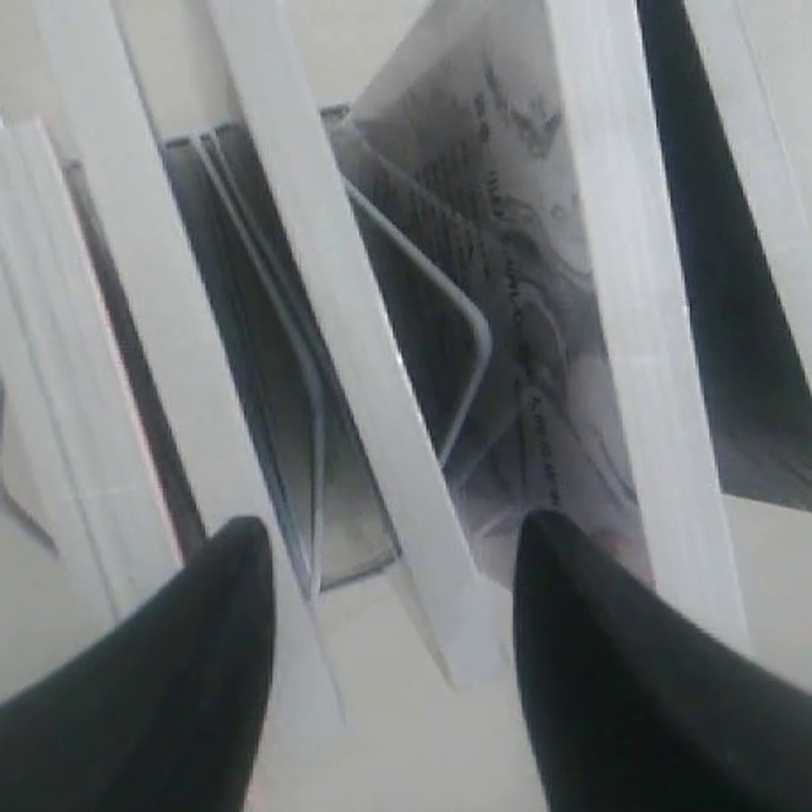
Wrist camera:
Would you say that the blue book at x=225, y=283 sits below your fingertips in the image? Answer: No.
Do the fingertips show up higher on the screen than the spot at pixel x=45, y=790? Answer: Yes.
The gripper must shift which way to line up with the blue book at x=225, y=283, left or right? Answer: To line up with the blue book at x=225, y=283, the gripper must shift left.
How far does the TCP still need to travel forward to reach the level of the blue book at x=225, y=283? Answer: Ignoring sideways offset, the blue book at x=225, y=283 is ahead of the fingertips along the gripper's pointing direction by 23.5 cm.
